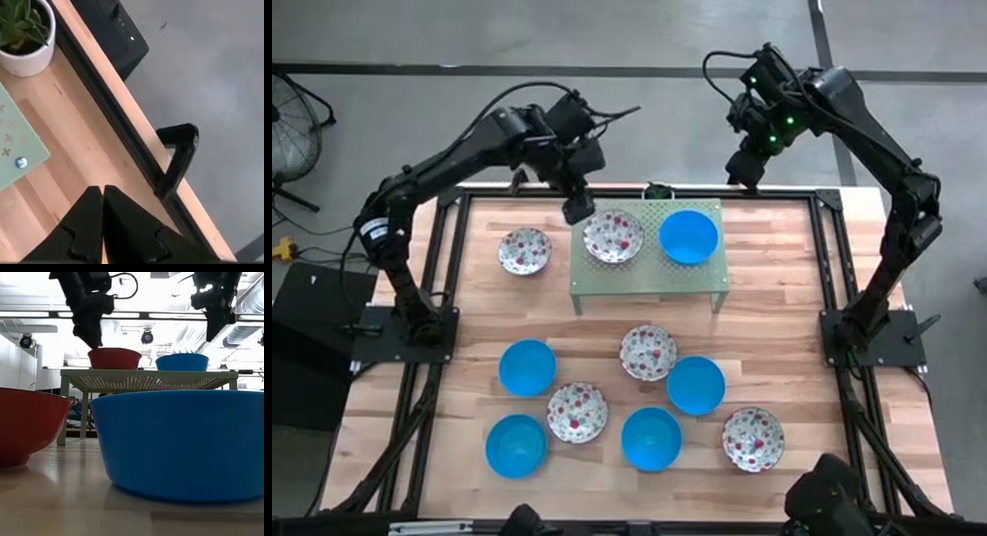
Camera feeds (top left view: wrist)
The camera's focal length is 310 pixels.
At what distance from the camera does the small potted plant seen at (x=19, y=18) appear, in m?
0.299
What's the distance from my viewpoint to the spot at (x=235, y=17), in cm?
142.4
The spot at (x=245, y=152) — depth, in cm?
138.9
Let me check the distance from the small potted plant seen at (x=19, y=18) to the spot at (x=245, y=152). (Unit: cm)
125.2
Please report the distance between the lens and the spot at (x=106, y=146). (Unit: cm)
39.1
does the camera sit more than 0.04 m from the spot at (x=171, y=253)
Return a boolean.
True
